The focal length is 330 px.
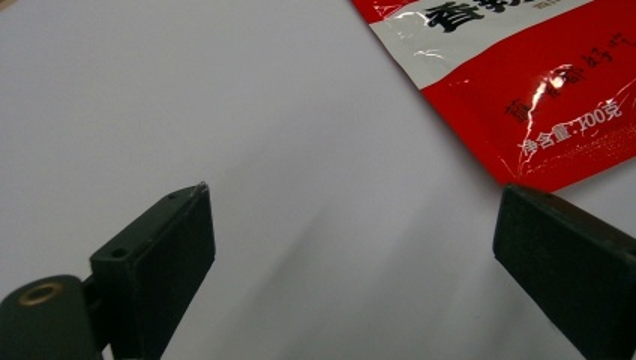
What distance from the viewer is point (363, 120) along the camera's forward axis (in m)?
0.15

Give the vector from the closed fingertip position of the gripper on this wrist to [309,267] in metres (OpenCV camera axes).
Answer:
(-0.013, 0.026, 0.013)

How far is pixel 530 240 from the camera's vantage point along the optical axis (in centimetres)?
7.9

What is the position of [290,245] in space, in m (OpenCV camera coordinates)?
(-0.011, 0.026, 0.132)

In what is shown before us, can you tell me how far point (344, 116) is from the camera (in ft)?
0.51

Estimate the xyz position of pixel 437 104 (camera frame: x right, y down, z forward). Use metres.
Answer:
(0.052, -0.033, 0.141)

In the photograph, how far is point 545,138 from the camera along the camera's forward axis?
0.12 m

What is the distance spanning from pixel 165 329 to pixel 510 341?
100mm

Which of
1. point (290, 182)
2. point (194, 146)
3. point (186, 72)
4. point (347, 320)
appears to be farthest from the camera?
point (186, 72)

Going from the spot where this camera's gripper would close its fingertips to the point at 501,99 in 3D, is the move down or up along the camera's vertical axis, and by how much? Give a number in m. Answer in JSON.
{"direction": "up", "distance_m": 0.039}

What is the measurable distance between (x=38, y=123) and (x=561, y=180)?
0.28 meters

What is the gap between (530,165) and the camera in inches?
4.58

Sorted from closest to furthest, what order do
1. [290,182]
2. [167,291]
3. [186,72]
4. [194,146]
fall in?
[167,291]
[290,182]
[194,146]
[186,72]

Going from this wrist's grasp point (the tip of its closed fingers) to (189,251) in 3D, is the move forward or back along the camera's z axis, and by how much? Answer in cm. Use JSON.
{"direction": "back", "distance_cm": 3.3}

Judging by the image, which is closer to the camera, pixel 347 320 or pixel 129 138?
pixel 347 320

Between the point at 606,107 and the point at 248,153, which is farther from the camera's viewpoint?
the point at 248,153

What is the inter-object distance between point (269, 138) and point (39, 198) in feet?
0.43

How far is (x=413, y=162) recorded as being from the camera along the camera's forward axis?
0.14m

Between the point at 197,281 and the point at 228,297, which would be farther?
the point at 228,297

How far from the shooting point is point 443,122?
5.66 inches

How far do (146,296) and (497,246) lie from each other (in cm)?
9.1

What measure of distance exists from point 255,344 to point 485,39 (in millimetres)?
160

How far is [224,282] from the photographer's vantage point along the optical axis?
13.0cm

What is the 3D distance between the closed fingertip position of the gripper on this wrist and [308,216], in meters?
0.03

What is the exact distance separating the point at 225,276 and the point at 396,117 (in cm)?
10.2

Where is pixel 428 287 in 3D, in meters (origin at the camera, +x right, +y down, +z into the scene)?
(0.039, 0.038, 0.114)

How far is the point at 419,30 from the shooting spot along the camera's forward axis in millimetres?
165
